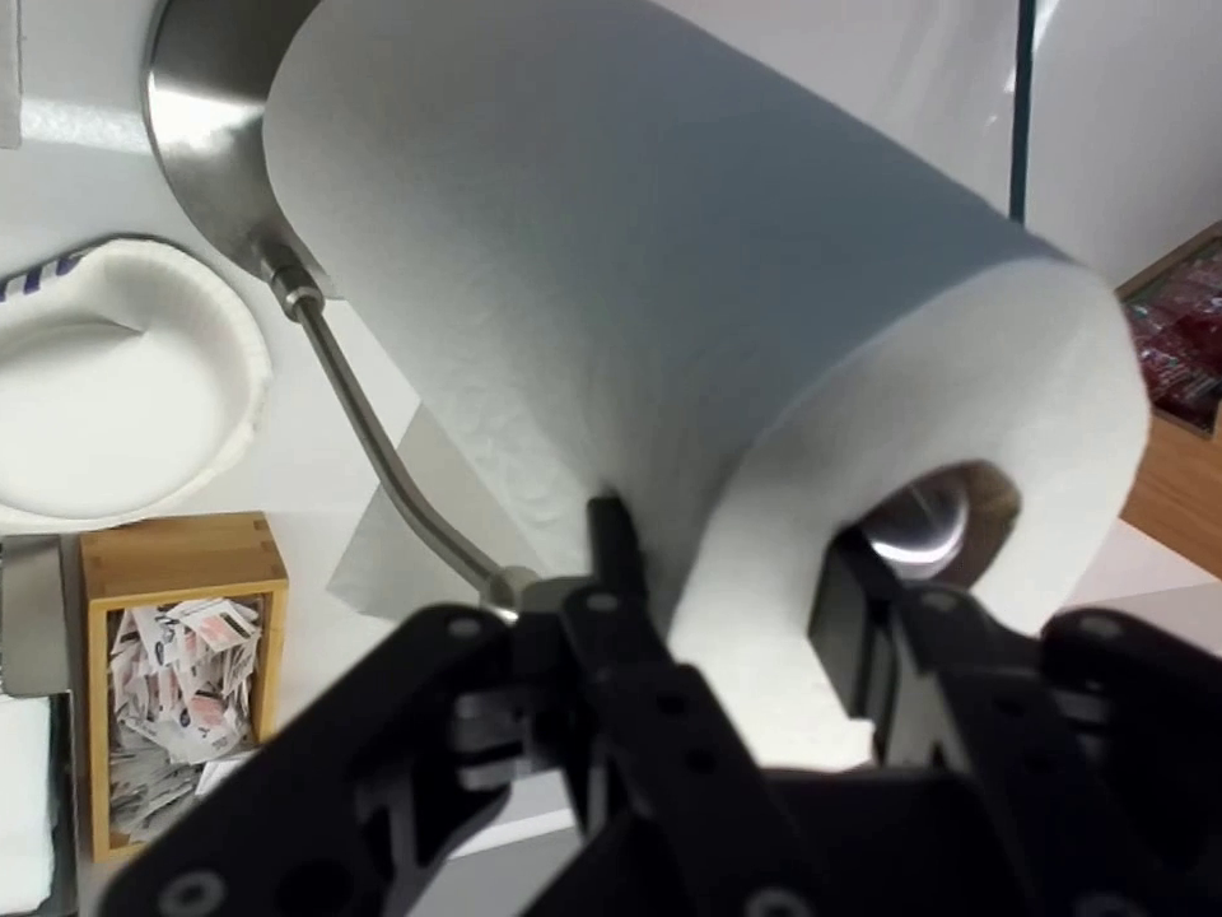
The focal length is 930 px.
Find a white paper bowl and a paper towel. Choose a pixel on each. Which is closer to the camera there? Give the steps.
White paper bowl: at (69, 390), depth ≈ 38.2 cm
Paper towel: at (714, 320), depth ≈ 13.6 cm
Comparison: 13.6 < 38.2
Closer: paper towel
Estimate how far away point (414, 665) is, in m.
0.111
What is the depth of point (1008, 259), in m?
0.125
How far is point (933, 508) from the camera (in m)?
0.151
